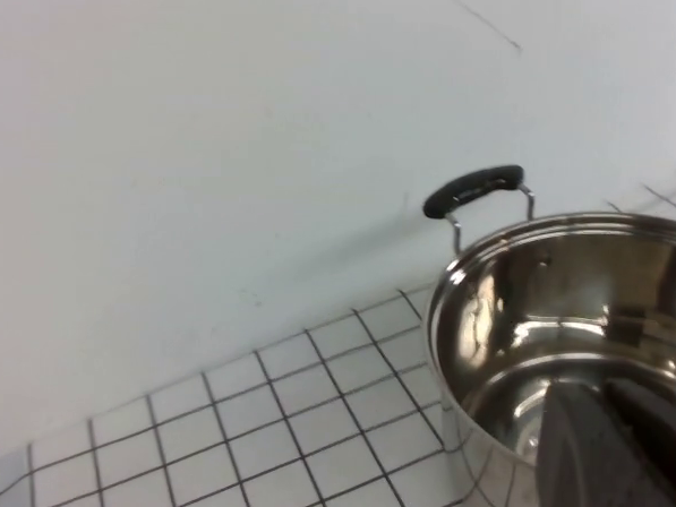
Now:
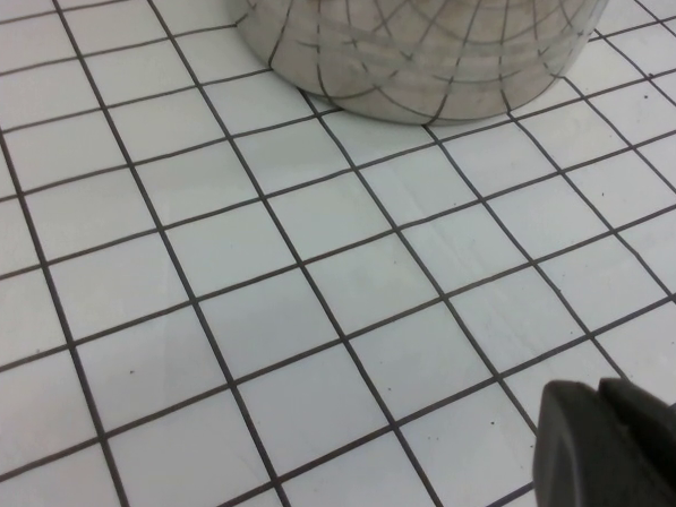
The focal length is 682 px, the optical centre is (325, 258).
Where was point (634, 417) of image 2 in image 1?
on the gripper
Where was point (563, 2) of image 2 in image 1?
out of view
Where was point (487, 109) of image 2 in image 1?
out of view
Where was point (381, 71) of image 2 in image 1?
out of view
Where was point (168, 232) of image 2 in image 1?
out of view
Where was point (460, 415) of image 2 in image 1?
out of view
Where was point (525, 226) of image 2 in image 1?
out of view
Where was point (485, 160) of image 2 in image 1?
out of view
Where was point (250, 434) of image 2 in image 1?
out of view
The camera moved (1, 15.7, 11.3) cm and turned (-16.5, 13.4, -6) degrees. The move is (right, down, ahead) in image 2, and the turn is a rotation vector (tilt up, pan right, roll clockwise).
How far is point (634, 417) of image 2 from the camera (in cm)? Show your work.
Same point in image 1: it moves with the camera, so can't triangulate
Depth ≈ 9.6 cm
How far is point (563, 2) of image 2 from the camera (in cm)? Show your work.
Same point in image 1: out of view, so can't triangulate
Depth ≈ 32.1 cm
